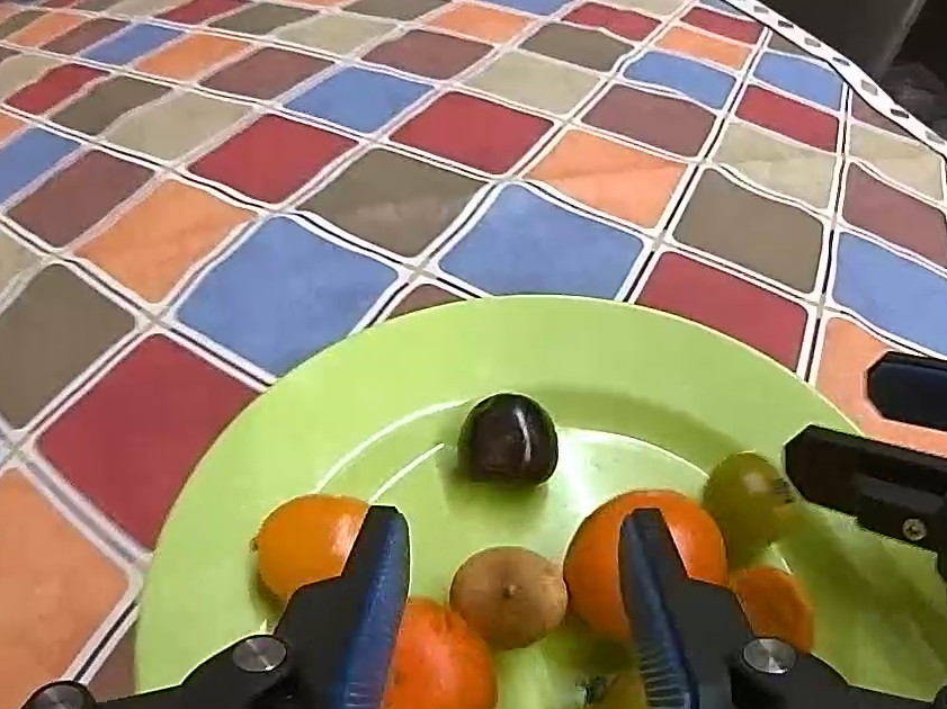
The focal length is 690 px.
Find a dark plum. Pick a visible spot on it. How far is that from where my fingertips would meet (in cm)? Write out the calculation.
Where the fingertips would meet: at (512, 530), depth ≈ 13.1 cm
Dark plum: at (508, 439), depth ≈ 18.6 cm
Ahead = object depth - fingertip depth = 18.6 - 13.1 = 5.5 cm
Right of the fingertips ≈ -0.1 cm
Down from the fingertips ≈ -1.1 cm
Total distance = √(ahead² + right² + down²) = √(5.5² + (-0.1)² + (-1.1)²) = 5.6 cm
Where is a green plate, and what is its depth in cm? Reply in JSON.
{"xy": [342, 465], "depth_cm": 19.0}
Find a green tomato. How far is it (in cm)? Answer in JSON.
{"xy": [748, 493], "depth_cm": 17.6}
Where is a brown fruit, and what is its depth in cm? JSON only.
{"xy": [508, 597], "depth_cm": 15.4}
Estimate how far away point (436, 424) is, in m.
0.205
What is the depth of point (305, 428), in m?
0.192
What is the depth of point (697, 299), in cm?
26.9
